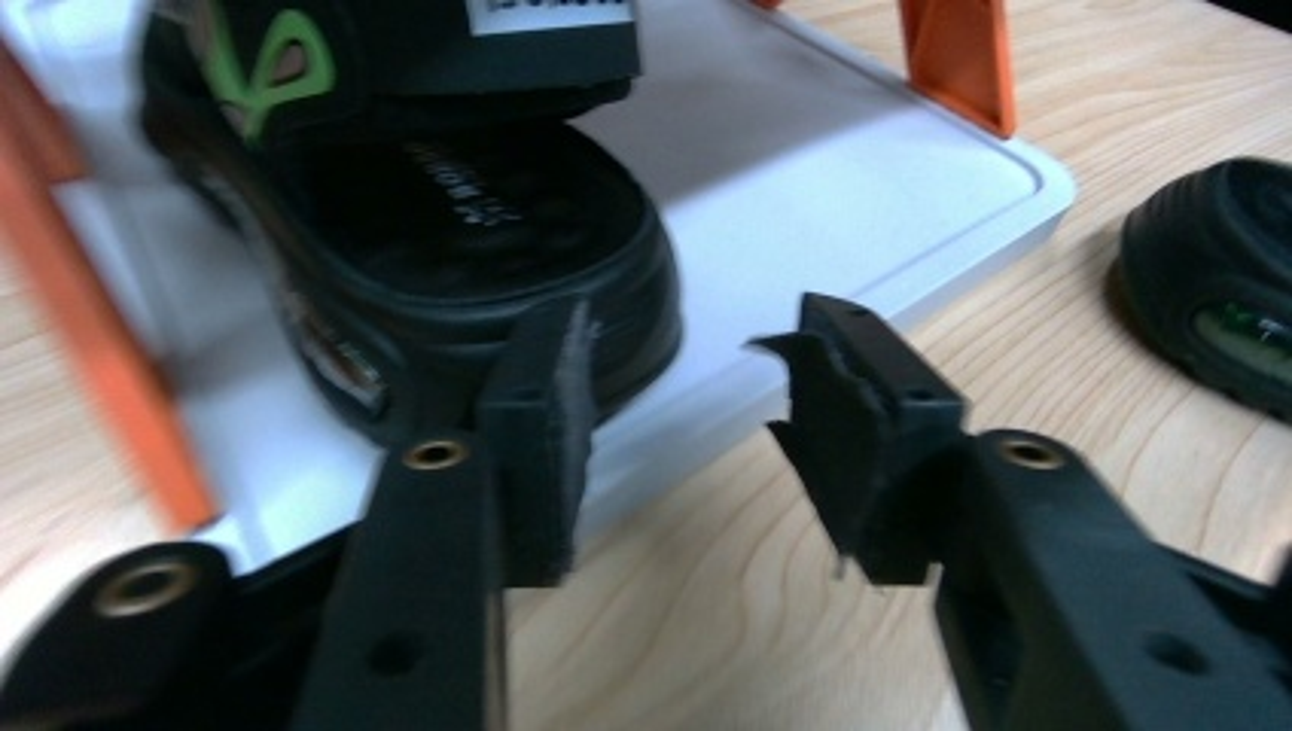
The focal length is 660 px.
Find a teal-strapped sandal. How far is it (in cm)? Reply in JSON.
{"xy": [1220, 290], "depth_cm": 15.7}
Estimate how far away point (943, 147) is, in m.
0.207
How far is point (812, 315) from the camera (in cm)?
10.4
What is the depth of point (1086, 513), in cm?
6.4
